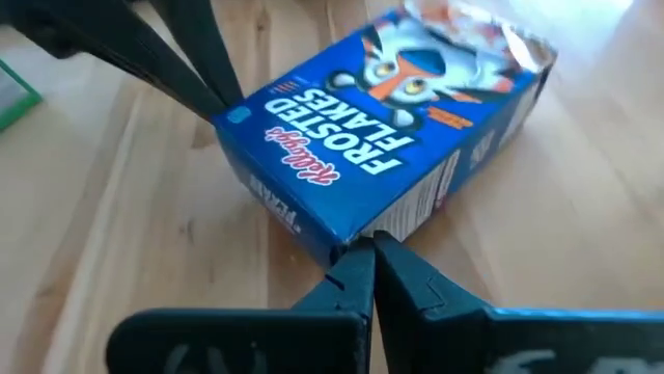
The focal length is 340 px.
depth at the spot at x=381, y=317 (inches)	3
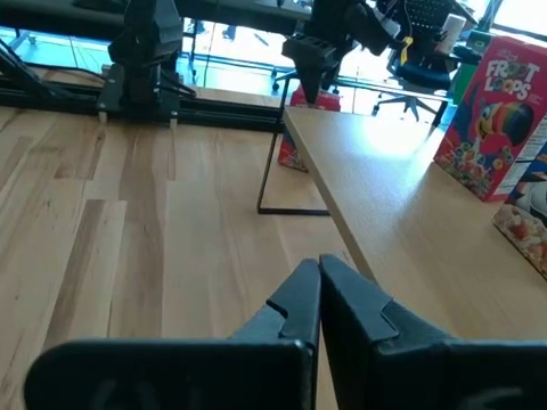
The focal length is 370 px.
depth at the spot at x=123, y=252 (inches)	15
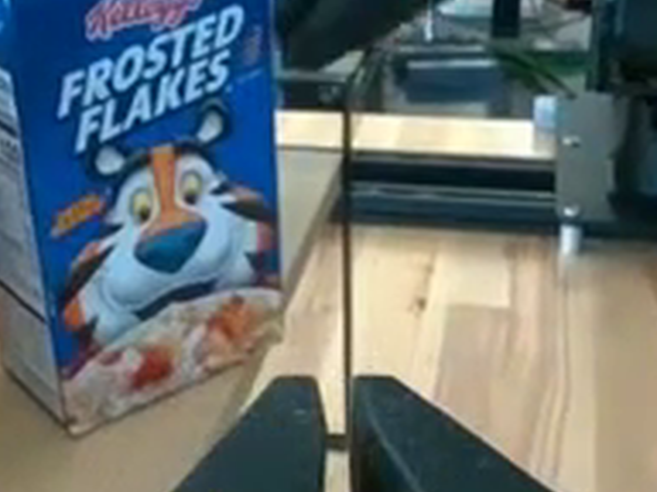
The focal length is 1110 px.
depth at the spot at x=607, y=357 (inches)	23
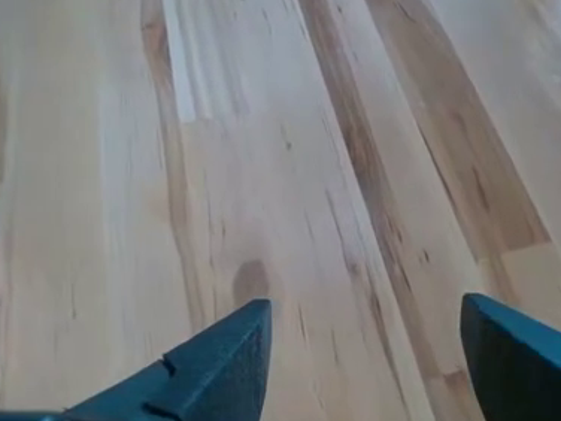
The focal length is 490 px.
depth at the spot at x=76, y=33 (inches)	13
